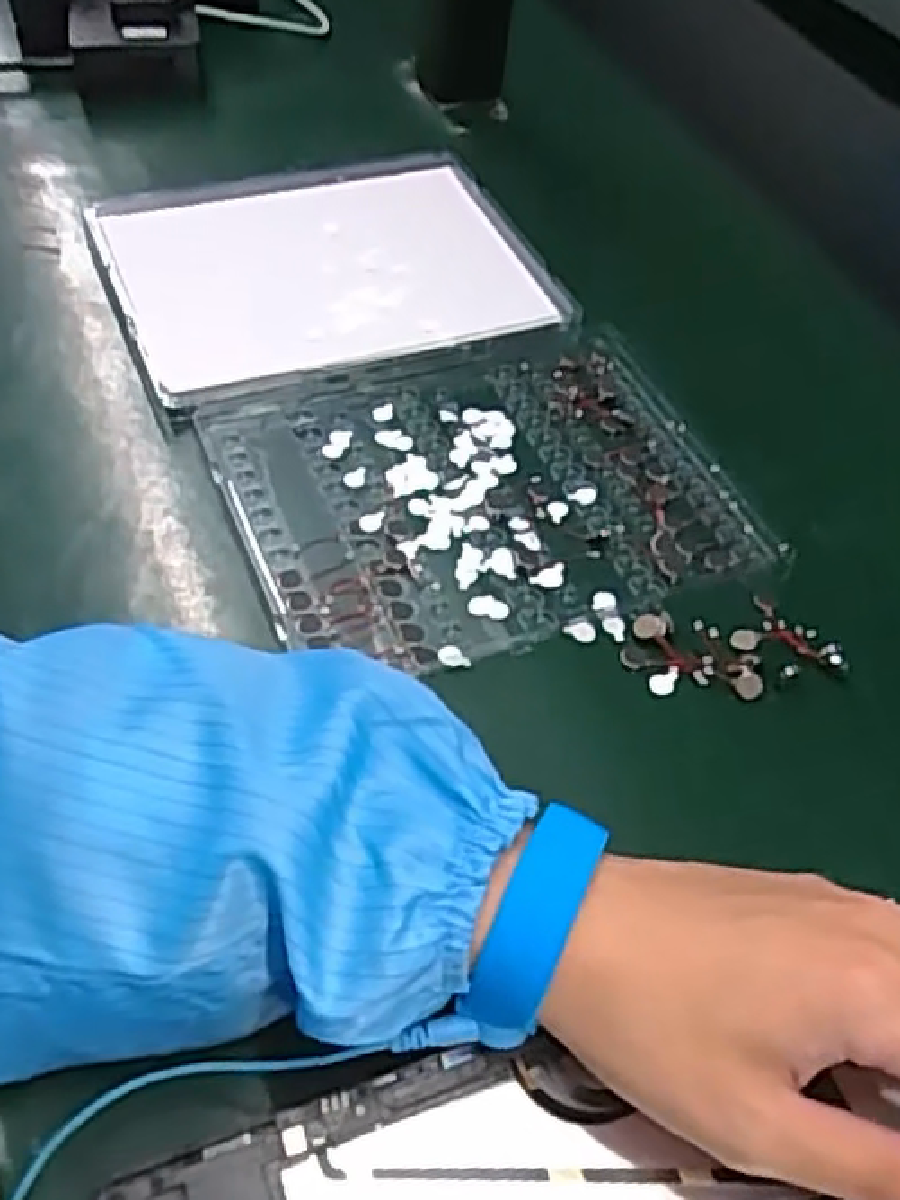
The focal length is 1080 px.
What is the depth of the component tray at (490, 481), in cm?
46.6
